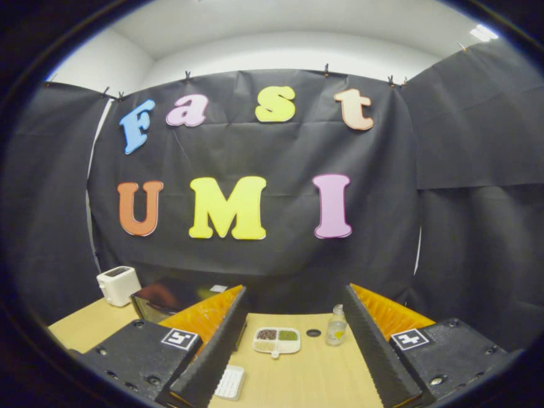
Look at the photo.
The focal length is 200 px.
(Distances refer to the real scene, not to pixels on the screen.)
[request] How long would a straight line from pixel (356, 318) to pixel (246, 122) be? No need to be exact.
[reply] I get 0.96 meters.
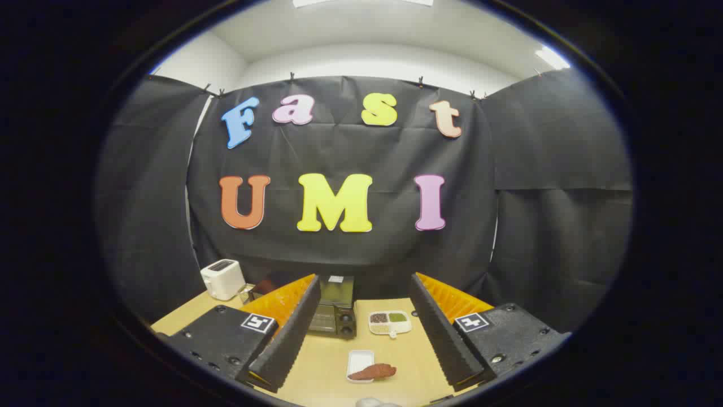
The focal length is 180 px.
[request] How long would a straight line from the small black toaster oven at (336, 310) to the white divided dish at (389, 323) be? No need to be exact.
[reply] I get 0.28 meters.
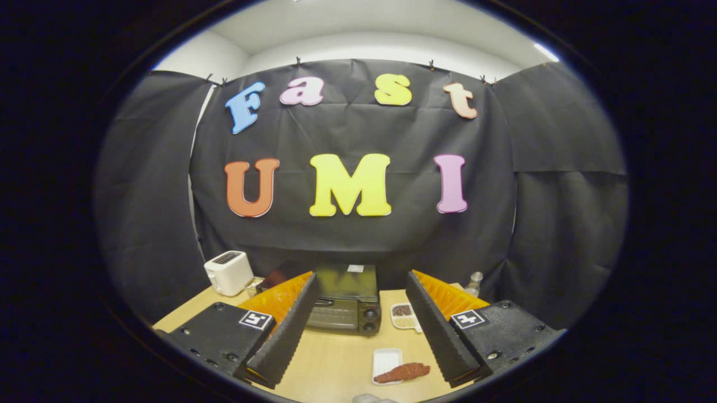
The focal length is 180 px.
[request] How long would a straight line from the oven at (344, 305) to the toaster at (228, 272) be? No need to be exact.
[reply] I get 0.51 meters.
